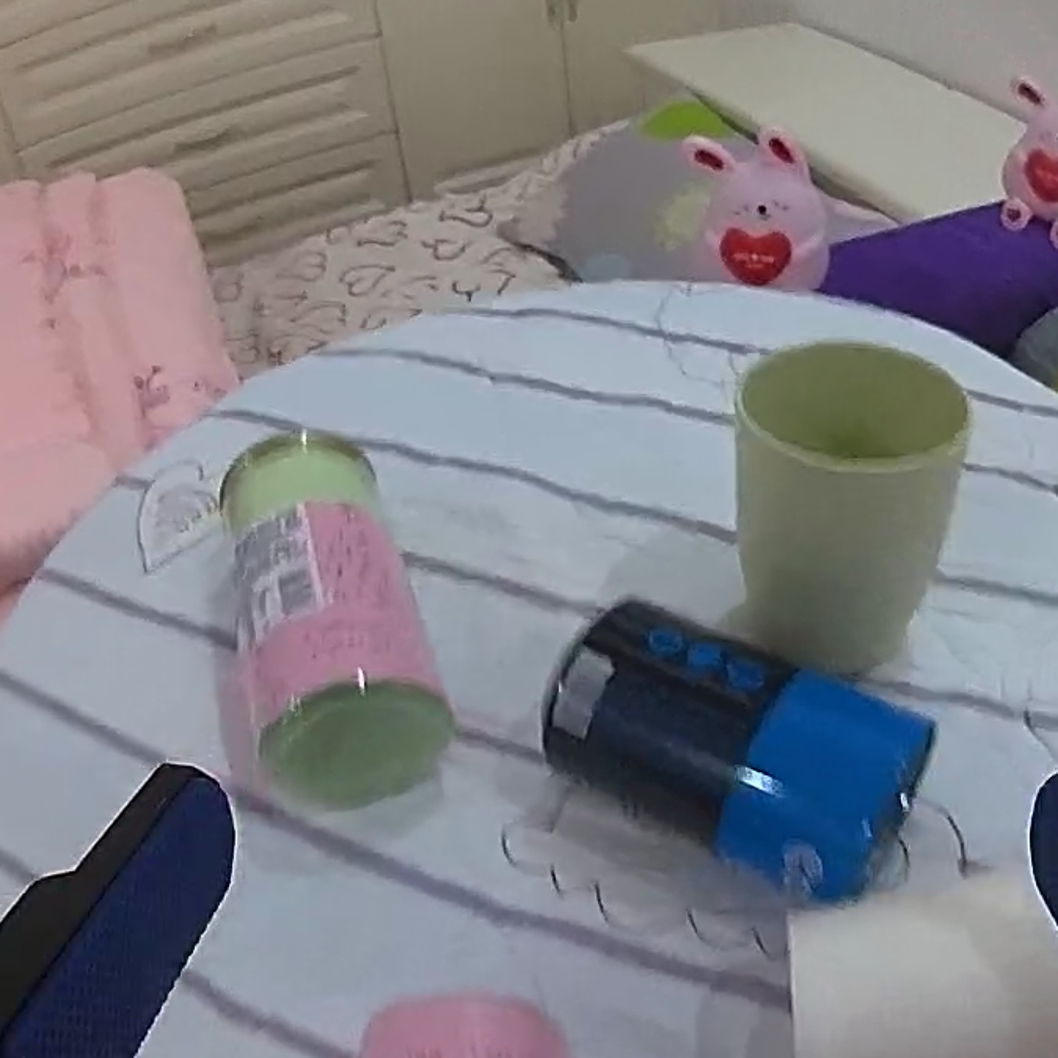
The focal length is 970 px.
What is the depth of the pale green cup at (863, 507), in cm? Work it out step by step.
Real size ≈ 6.9 cm
Edge pixels: (738, 507), (952, 507)
Apparent size = 952 - 738 = 214 px
Depth = focal length * real size / apparent size = 970 * 6.9 / 214 = 31.3 cm
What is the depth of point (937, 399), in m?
0.319
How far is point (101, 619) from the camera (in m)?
0.381
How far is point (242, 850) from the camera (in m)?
0.300
